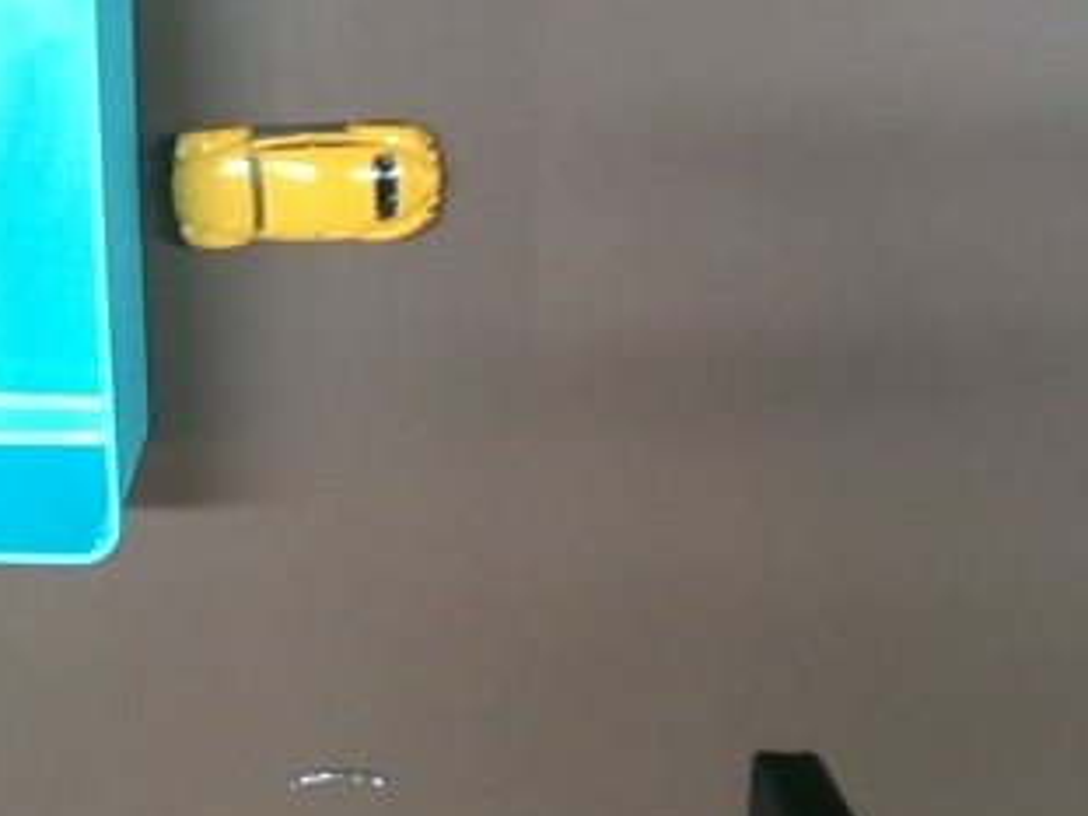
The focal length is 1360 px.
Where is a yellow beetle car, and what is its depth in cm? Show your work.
Location: (362, 180)
Endpoints: (172, 188), (442, 181)
Apparent size = sqrt((442 - 172)^2 + (188 - 181)^2) = 270 px
Real size: about 10.7 cm
Depth = focal length * real size / apparent size = 1360 * 10.7 / 270 = 53.9 cm
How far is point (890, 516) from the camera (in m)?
0.594
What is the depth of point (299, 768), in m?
0.621
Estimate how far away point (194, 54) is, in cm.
54.6
